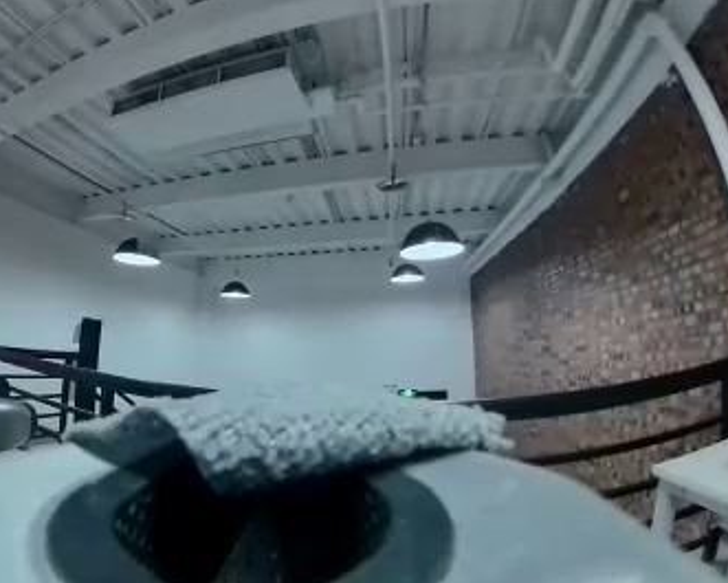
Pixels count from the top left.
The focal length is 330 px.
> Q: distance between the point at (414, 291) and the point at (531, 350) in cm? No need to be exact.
254 centimeters.
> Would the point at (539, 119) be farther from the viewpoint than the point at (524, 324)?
No.
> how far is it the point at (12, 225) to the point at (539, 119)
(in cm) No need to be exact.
579 centimeters.
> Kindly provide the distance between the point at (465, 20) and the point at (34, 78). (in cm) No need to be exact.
315 centimeters.
